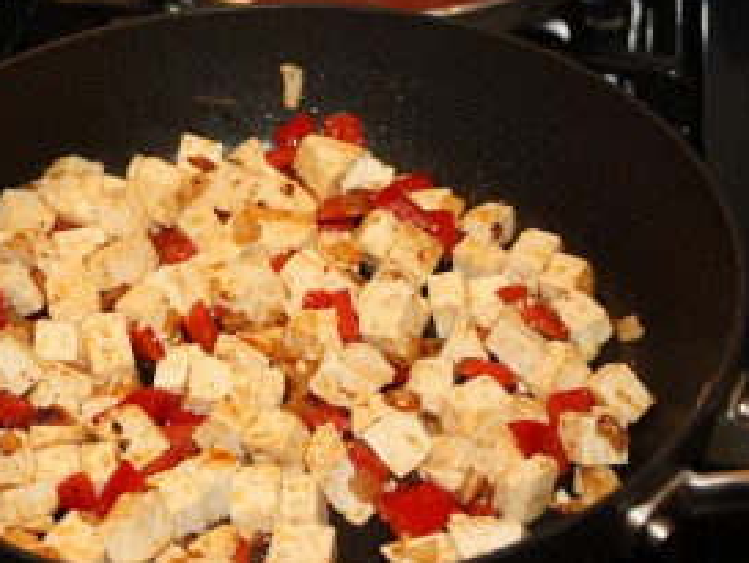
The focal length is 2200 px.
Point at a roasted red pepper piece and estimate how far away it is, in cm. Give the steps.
Location: (418, 509)
Edges: (377, 512), (462, 506)
Apparent size = √((462 - 377)² + (512 - 506)²) = 85 px
True size ≈ 3.0 cm
Distance = focal length · true size / apparent size = 2200 · 3.0 / 85 = 77.6 cm
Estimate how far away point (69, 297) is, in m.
0.85
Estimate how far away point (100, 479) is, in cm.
77.8
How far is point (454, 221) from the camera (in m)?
0.87
